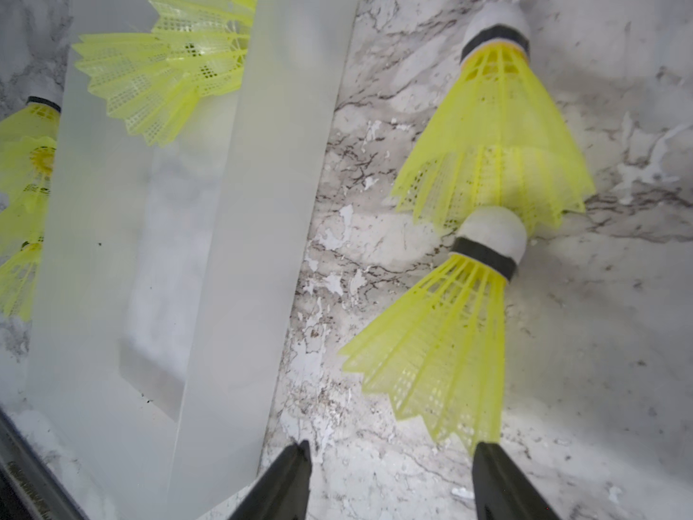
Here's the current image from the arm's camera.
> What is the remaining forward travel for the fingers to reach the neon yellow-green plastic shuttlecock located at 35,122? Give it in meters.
0.253 meters
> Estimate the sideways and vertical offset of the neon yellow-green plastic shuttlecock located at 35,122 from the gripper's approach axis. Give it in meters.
0.316 meters to the left, then 0.081 meters up
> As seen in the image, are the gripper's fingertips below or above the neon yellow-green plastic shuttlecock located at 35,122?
below
